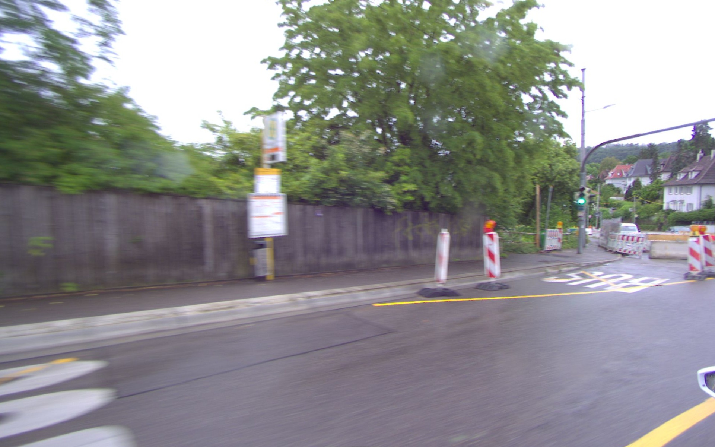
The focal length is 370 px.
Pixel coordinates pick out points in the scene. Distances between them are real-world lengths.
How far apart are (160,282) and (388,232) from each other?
613 centimetres

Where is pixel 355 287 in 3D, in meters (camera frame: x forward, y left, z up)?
(7.05, 0.10, -1.12)

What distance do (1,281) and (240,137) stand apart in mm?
5547

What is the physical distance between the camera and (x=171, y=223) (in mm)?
7045

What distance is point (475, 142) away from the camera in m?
10.4

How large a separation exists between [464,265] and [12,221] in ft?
32.9

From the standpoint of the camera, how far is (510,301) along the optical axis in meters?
6.93

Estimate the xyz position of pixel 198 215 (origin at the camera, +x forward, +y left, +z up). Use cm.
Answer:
(740, 326, 21)

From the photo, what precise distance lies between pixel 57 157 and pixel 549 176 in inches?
971

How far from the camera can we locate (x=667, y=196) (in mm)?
70719

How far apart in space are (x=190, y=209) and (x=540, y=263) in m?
10.6

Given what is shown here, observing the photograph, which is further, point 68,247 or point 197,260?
point 197,260

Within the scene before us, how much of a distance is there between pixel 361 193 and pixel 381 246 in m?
1.58

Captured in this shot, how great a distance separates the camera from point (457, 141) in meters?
10.4

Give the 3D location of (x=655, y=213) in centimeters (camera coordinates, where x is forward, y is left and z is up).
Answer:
(6227, -5015, 205)

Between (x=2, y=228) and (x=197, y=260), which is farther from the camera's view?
(x=197, y=260)

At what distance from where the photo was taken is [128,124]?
6263 mm

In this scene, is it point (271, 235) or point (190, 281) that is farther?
point (271, 235)

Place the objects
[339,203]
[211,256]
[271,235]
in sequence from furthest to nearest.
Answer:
[339,203] > [271,235] > [211,256]

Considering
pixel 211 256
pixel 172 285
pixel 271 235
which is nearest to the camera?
pixel 172 285

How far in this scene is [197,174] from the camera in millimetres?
7390

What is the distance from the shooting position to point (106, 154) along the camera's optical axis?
6.03 meters

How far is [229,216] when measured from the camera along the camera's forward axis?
7.77 meters
